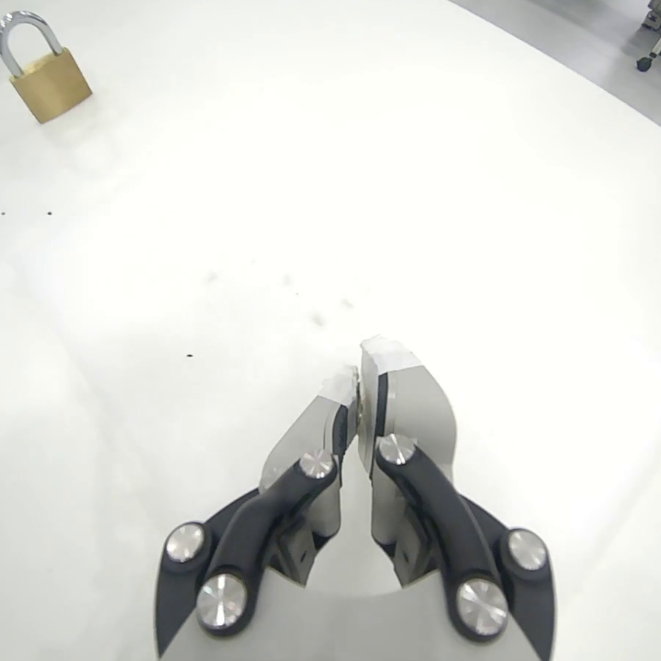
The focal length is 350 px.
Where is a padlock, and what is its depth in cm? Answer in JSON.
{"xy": [48, 85], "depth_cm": 22.5}
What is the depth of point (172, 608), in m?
0.061
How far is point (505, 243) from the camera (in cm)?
21.4
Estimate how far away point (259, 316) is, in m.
0.184
